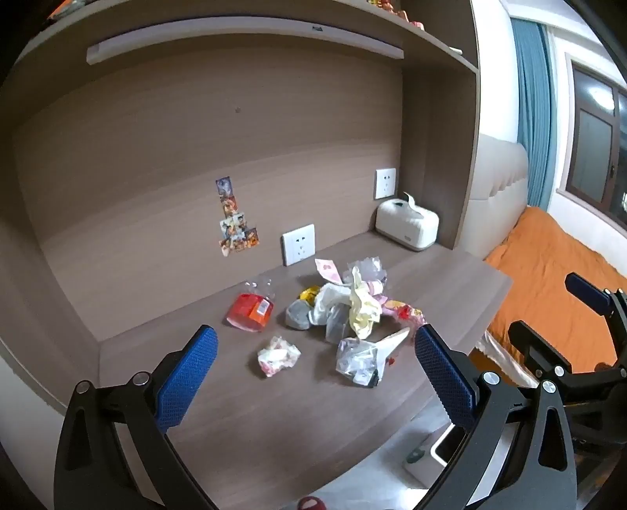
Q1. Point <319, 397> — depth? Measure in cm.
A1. 31.5 cm, roughly.

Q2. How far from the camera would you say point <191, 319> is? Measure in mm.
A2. Depth: 448 mm.

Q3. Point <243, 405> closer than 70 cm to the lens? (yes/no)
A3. yes

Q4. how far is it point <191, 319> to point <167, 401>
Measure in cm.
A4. 44.1 cm or so.

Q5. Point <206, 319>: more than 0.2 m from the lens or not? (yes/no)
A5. yes

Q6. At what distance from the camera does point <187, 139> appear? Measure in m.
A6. The depth is 0.334 m.

